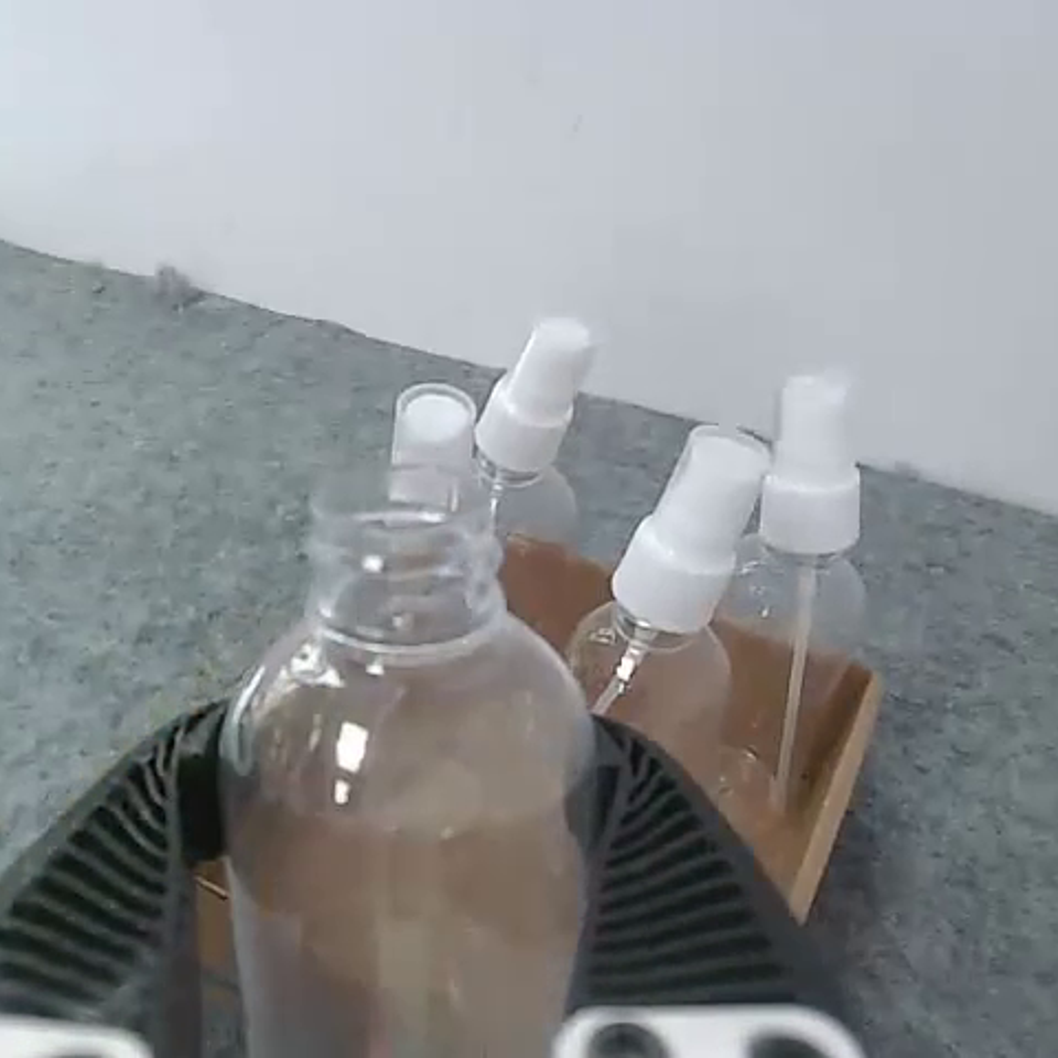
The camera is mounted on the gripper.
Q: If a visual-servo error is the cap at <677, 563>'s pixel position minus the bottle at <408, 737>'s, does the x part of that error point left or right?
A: right
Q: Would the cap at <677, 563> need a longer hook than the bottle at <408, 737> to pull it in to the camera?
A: yes
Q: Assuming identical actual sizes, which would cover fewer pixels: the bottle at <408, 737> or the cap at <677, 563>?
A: the cap
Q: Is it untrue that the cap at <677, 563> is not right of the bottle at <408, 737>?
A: yes
